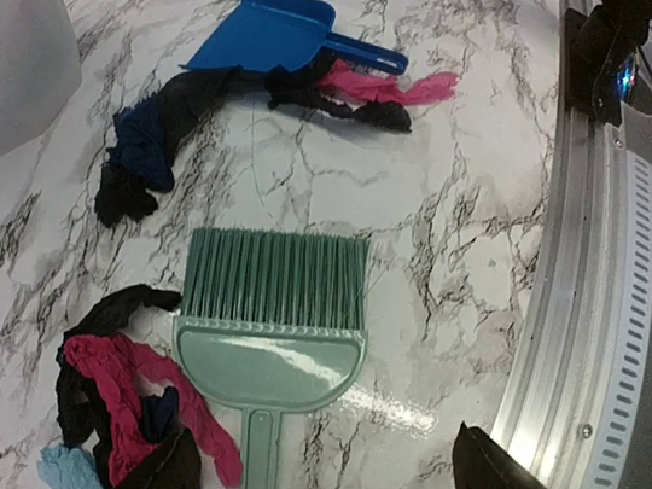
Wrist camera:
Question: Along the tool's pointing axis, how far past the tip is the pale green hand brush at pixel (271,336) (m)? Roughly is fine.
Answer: About 0.14 m

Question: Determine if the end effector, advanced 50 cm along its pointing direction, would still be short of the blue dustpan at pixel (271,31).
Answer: No

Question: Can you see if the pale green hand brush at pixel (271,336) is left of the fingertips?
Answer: Yes

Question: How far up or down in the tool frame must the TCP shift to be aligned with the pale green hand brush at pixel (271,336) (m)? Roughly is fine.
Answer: 0.07 m down

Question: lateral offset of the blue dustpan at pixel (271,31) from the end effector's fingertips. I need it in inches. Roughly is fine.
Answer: 2 in to the left

